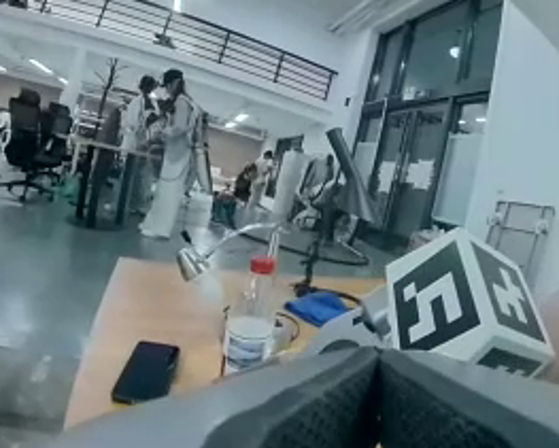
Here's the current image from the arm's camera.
Comparing the surface at (137, 1) and the surface at (115, 211), the more distant object is the surface at (137, 1).
The depth gap between the surface at (381, 429) and the farther surface at (298, 115) is 5.88 meters.
The distance from the camera to the surface at (458, 102) is 3.58 meters.
The surface at (392, 119) sits 4.82 meters from the camera.
The estimated depth of the surface at (385, 26) from the camera is 4.98 meters.
